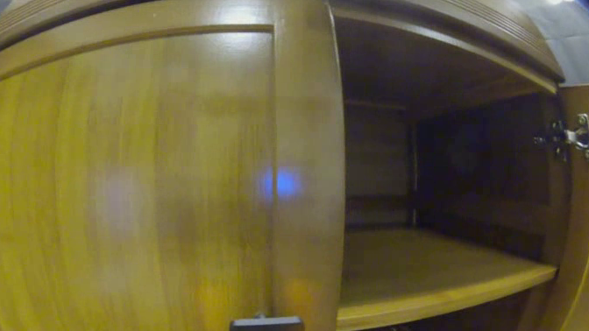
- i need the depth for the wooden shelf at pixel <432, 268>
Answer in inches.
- Roughly 9.3 inches
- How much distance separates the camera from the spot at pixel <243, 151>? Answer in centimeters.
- Roughly 14.4 centimeters
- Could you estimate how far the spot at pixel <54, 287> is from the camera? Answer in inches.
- Roughly 4.4 inches
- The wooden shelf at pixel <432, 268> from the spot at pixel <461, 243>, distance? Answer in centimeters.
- Roughly 16.2 centimeters
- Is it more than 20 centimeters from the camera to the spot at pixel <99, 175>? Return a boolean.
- False
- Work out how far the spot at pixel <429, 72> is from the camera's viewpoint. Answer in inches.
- Roughly 11.2 inches
